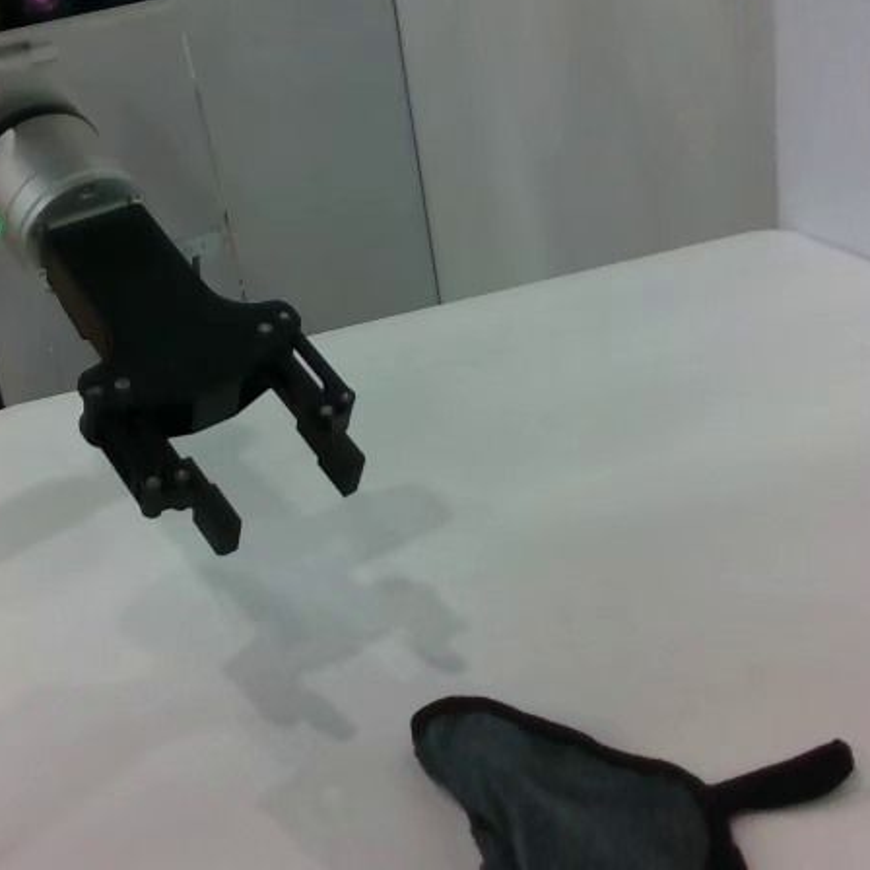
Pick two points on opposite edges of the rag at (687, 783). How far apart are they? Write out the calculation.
Physical size ≈ 12.9 cm
Endpoints: (435, 783), (843, 783)
Size in the image = 843 - 435 = 408 px
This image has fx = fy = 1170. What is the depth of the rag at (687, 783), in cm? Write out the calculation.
Distance from the camera = focal length × physical size / size in the image = 1170 × 12.9 / 408 = 37.0 cm
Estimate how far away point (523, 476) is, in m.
0.586
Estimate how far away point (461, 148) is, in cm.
182.0
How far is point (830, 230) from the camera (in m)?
0.810
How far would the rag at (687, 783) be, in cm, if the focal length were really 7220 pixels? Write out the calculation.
Distance from the camera = focal length × physical size / size in the image = 7220 × 12.9 / 408 = 228.3 cm
